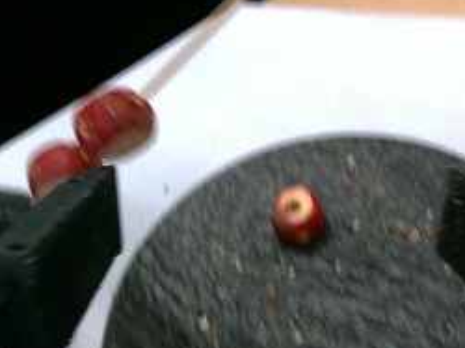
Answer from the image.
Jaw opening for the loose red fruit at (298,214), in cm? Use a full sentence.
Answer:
The span of the loose red fruit at (298,214) from edge to edge is 2.7cm.
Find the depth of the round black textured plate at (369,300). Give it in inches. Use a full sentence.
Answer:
From the viewpoint of this photo, the round black textured plate at (369,300) is 7.2in away.
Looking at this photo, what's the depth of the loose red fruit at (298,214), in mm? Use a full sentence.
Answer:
Seen from the camera, the loose red fruit at (298,214) lies at a depth of 213mm.
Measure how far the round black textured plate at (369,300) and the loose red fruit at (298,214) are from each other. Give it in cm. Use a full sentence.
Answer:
distance from the round black textured plate at (369,300) to the loose red fruit at (298,214) is roughly 5.4cm
